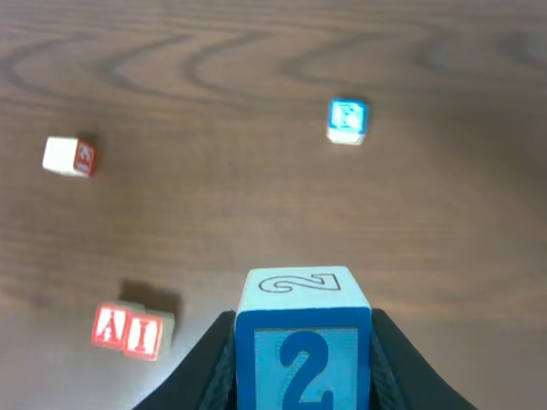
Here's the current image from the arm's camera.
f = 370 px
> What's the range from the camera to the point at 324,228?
approx. 35.3 cm
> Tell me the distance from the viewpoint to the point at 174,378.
approx. 6.4 cm
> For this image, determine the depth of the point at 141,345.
approx. 32.4 cm
